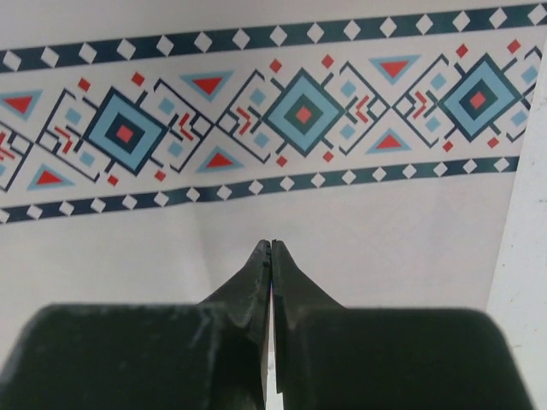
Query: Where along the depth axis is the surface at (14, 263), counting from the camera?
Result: 202 millimeters from the camera.
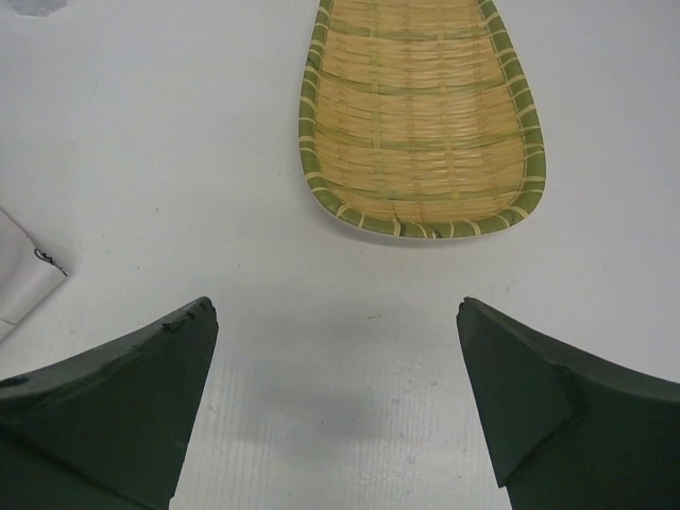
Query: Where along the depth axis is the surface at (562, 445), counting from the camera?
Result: 81 millimeters from the camera.
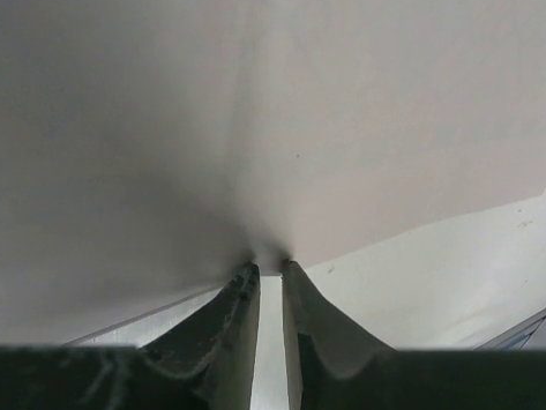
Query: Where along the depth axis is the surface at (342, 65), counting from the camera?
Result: 116 millimeters from the camera.
